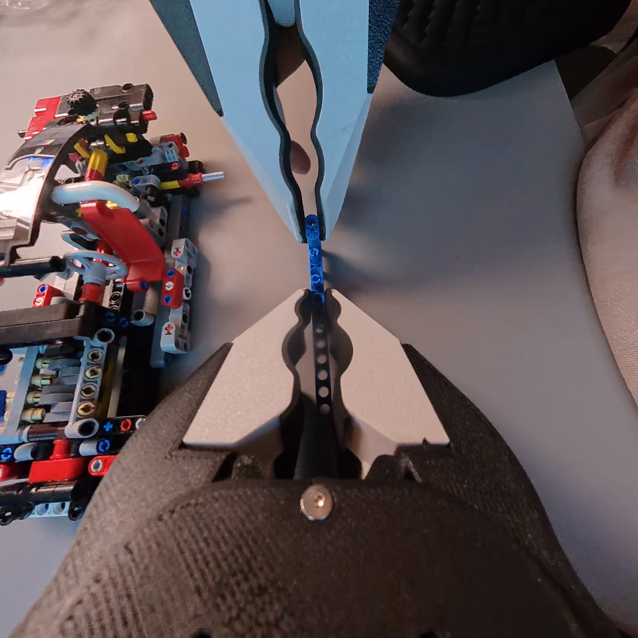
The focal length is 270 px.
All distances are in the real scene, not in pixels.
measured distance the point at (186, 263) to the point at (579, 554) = 23.8 centimetres
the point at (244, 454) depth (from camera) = 6.3 centimetres
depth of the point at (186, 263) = 16.5 centimetres
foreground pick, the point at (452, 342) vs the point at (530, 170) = The point at (452, 342)
